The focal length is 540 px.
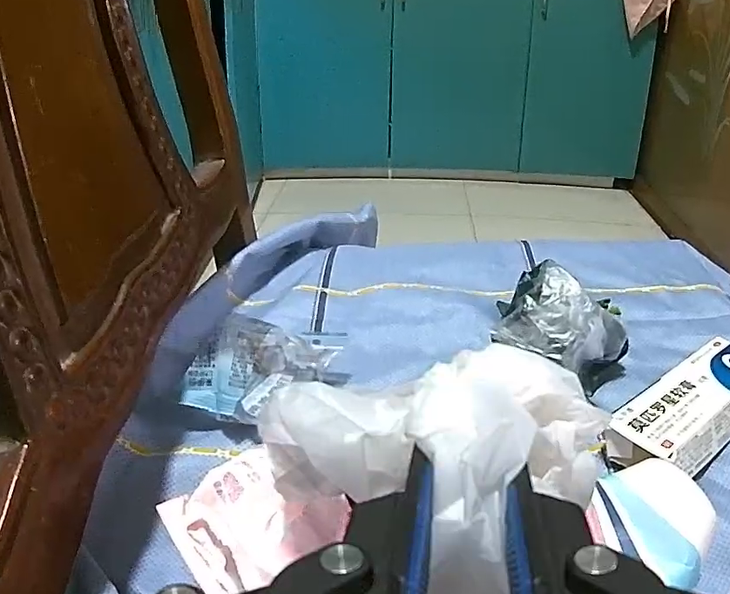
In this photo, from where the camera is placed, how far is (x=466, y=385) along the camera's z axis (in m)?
0.120

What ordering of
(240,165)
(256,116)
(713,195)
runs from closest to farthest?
(240,165) → (713,195) → (256,116)

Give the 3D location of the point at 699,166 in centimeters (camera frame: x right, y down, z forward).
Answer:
(89.2, -37.4, 122.2)

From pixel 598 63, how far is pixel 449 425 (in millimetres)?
1705

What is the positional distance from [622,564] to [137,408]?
0.947 ft

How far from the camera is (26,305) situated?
0.554 feet

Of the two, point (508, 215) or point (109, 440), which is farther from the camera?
point (508, 215)

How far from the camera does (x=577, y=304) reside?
0.909 ft

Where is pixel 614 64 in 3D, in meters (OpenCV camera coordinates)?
(0.758, -0.758, 1.456)

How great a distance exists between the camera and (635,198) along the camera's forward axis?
1.644 meters

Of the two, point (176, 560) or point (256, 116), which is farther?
point (256, 116)

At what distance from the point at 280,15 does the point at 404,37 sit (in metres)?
0.392

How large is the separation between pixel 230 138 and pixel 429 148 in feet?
4.509

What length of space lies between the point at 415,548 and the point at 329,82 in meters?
1.676

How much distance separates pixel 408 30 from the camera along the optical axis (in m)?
1.481

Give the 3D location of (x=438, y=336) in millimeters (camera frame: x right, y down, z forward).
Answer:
(48, 25, 347)

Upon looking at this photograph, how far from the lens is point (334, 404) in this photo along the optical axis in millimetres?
130

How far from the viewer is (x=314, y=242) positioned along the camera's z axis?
18.22 inches

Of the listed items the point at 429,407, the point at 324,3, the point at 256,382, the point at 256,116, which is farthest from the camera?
the point at 256,116

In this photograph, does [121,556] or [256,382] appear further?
[256,382]

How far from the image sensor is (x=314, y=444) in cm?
12.5

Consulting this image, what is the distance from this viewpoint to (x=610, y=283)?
15.24 inches

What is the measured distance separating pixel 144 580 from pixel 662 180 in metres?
1.694
